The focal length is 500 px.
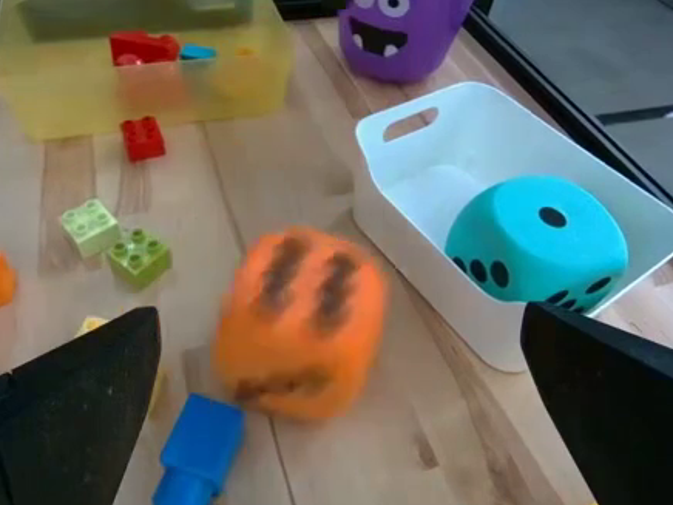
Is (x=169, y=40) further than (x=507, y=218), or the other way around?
(x=169, y=40)

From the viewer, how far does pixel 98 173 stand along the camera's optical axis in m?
0.41

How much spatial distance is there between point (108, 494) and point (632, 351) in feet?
0.29

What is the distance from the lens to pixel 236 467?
0.28m

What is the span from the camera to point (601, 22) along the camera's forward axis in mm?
2757

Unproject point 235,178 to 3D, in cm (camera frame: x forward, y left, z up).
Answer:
(42.3, 8.6, 6.3)

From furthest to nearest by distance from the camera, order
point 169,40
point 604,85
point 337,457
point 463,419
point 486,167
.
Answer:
point 604,85, point 169,40, point 486,167, point 463,419, point 337,457

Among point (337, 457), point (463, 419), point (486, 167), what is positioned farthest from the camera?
point (486, 167)

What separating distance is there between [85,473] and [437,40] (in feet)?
1.65

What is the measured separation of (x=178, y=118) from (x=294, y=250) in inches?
9.79

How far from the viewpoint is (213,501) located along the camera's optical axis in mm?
266

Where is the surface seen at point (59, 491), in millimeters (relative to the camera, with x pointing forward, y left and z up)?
(68, 39, -34)

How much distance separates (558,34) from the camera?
262.2 centimetres

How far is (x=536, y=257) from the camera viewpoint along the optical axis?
29.0cm

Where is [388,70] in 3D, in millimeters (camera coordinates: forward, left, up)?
(513, -52, 186)

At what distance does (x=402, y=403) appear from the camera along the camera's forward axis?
31.4cm

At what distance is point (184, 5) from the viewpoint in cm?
53.8

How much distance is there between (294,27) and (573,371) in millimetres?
592

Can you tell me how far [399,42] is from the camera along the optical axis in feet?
1.58

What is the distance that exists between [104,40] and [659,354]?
590mm

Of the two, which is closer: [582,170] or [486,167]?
[582,170]

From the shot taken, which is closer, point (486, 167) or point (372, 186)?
point (372, 186)

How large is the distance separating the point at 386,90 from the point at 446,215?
0.18 meters
